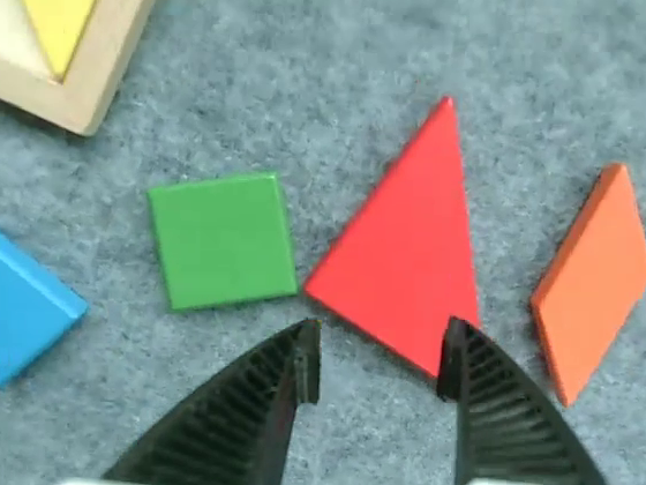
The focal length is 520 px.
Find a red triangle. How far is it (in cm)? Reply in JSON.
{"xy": [410, 238], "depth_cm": 15.2}
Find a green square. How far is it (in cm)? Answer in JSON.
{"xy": [223, 240], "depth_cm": 14.5}
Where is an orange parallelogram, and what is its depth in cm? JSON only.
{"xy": [594, 277], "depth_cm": 15.6}
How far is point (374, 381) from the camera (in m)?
0.164
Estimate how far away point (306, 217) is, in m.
0.153
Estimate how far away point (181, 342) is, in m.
0.156
